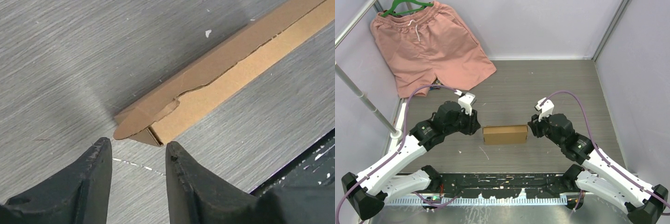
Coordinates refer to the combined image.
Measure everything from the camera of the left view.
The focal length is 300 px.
I need to move sideways to line up with the paper box at (249, 59), and the move is 8.0 centimetres to the right.
The remaining forward travel before the fingers are even with the paper box at (249, 59) is 8.1 centimetres.
